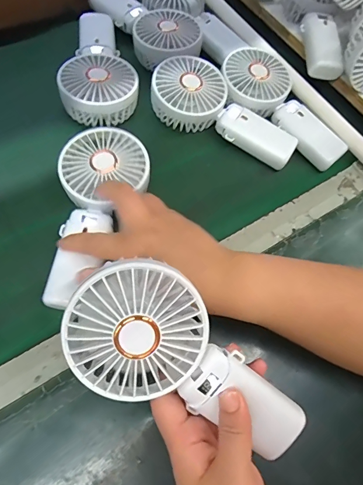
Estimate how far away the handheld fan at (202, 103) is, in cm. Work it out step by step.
Endpoints: (151, 81), (297, 140)
Real size ~ 18.5 cm
Size in the image = sqrt((297 - 151)**2 + (140 - 81)**2) = 157 px
Focal length ~ 360 px
Depth = focal length * real size / size in the image = 360 * 18.5 / 157 = 42.4 cm
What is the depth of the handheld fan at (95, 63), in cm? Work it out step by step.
Endpoints: (94, 12), (94, 127)
Real size ~ 13.8 cm
Size in the image = 127 - 12 = 115 px
Depth = focal length * real size / size in the image = 360 * 13.8 / 115 = 43.2 cm
